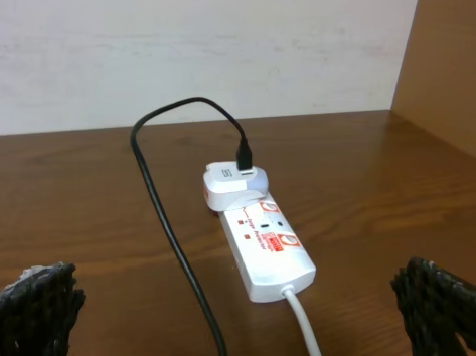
Of the white adapter seen at [227, 185] and the socket seen at [269, 244], which one is farther from the gripper's fingertips? -> white adapter
Considering only the image's vertical axis, to reach the white adapter seen at [227, 185], which way does the charger seen at [174, 249] need to move? -> up
Horizontal direction for moving the charger seen at [174, 249] to the socket seen at [269, 244]? (left/right) -> right
If the gripper moves 40 centimeters forward, will its fingertips overshoot the charger seen at [174, 249]? -> yes
